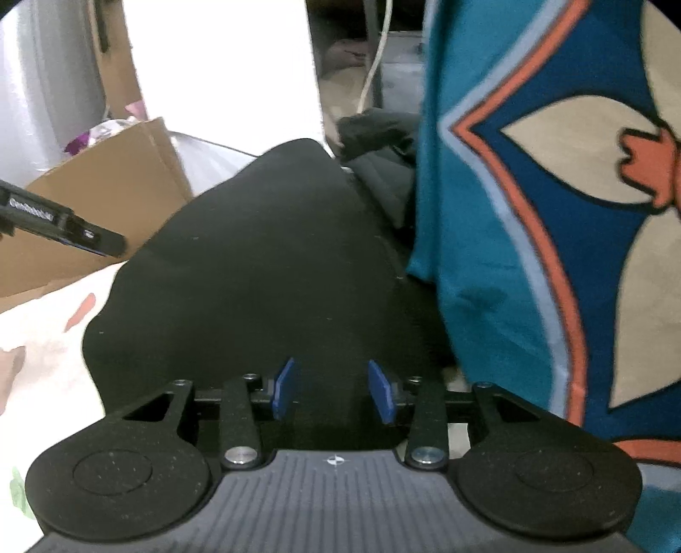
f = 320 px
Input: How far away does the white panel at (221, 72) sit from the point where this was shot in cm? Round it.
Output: 31 cm
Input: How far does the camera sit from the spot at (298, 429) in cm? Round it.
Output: 16 cm
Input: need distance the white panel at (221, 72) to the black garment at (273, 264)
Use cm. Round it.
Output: 29 cm
